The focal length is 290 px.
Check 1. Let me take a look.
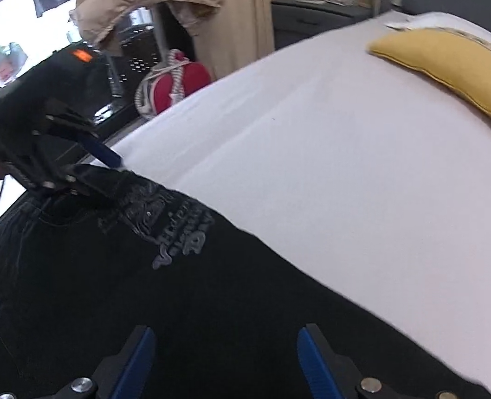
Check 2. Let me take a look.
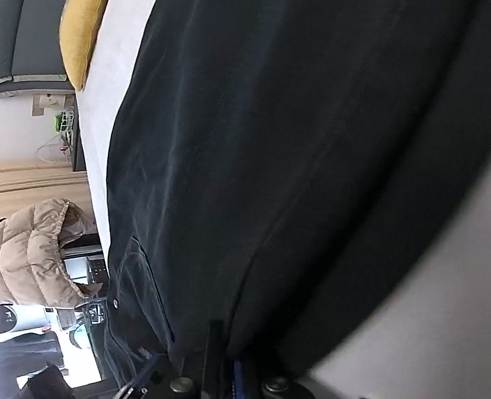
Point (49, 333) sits 183.5 cm from the camera.
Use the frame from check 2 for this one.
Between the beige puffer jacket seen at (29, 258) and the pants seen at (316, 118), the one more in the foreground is the pants.
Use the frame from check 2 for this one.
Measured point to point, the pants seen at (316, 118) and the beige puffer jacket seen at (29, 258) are 133.5 cm apart.
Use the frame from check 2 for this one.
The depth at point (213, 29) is 12.8 cm.
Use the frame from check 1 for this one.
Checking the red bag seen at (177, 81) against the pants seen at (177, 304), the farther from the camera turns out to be the red bag.
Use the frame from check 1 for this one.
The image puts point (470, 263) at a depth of 20.9 cm.
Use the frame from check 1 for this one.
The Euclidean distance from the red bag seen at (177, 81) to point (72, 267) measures 100.6 cm.
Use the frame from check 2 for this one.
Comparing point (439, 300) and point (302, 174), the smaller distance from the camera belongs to point (439, 300).
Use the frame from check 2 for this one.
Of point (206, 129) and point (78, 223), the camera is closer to point (206, 129).
